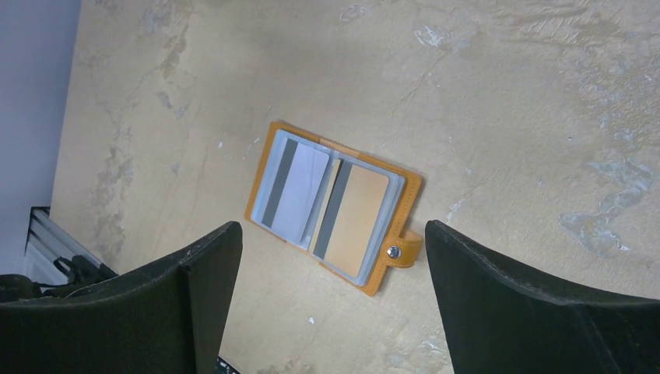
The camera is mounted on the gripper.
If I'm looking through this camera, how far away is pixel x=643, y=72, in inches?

7.6 inches

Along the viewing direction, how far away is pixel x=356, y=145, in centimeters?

28.9 centimeters

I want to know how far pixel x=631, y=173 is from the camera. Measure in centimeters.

19.5 centimeters

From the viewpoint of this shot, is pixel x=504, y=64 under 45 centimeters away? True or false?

true

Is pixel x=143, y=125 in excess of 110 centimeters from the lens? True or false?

false

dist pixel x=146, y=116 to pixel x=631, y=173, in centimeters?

50.8 centimeters

